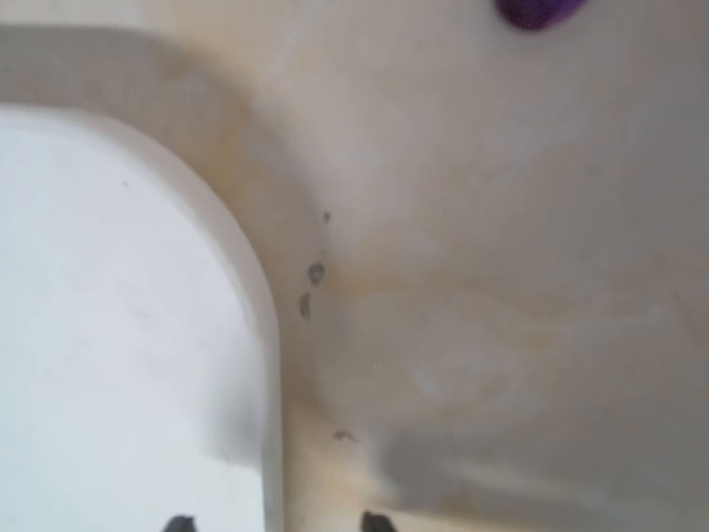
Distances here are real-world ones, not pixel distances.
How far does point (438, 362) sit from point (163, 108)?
6.0 cm

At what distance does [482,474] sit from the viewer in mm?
89

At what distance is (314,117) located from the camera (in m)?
0.07

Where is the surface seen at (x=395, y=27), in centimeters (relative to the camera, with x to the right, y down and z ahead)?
(0.5, -2.8, 5.8)

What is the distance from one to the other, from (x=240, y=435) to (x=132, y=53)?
0.08 metres

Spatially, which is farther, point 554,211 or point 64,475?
point 64,475

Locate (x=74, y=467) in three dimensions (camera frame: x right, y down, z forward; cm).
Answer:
(-8.2, 5.5, 12.1)

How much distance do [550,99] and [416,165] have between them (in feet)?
0.06

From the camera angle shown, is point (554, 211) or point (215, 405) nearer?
point (554, 211)

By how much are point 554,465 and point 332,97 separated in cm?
6.9

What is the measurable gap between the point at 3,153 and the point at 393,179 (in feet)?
0.24

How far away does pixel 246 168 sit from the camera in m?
0.07

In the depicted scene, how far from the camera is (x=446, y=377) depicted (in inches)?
3.17

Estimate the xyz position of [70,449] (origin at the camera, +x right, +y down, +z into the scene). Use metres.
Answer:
(-0.081, 0.049, 0.117)

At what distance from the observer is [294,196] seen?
0.231 ft

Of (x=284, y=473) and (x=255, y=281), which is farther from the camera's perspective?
(x=284, y=473)

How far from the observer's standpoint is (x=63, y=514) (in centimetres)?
13.5

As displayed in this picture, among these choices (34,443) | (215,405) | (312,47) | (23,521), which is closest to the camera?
(312,47)

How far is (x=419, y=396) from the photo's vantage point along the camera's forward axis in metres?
0.08

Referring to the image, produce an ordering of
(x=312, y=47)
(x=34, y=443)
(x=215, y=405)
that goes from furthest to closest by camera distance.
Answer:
(x=34, y=443), (x=215, y=405), (x=312, y=47)

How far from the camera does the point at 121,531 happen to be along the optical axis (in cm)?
13.2

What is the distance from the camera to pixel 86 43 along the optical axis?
0.07 m

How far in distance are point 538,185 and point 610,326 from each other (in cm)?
2.3
